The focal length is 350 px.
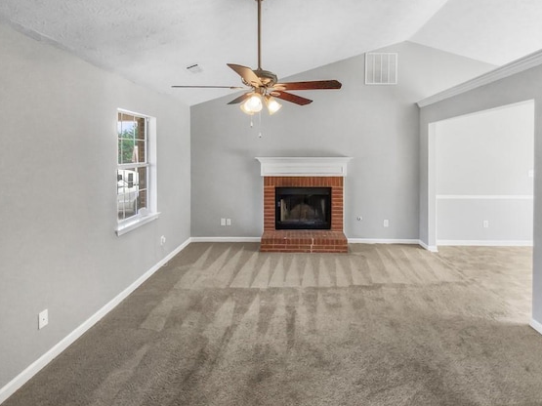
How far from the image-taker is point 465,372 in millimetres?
2357

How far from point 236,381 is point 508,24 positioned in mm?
5387

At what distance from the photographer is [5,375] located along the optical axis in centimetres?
220

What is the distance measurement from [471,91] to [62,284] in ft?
15.1

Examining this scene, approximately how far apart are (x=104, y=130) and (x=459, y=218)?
5.45 m

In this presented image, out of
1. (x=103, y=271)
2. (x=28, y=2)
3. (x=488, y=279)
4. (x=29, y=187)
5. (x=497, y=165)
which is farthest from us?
(x=497, y=165)

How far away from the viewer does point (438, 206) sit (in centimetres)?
588

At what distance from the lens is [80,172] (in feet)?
9.66

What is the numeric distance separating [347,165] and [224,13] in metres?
3.61

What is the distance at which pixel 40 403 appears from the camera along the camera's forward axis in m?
2.15

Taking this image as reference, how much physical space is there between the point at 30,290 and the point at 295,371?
1847 millimetres

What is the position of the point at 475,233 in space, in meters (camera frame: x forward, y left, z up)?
(5.84, -3.45, -0.52)

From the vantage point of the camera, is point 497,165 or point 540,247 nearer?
point 540,247

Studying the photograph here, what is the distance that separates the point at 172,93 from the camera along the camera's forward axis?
4.91 metres

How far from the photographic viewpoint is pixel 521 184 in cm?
567

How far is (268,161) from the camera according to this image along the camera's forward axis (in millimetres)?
5860

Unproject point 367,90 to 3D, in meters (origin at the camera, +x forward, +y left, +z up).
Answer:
(5.91, -1.65, 1.93)

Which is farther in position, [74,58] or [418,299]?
[418,299]

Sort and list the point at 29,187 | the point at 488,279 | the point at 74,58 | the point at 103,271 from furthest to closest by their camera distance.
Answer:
1. the point at 488,279
2. the point at 103,271
3. the point at 74,58
4. the point at 29,187

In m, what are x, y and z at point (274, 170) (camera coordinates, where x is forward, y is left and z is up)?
(5.89, -0.07, 0.55)

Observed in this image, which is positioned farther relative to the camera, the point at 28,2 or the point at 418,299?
the point at 418,299

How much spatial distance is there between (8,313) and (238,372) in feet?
4.83

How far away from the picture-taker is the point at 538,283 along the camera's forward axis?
2941mm
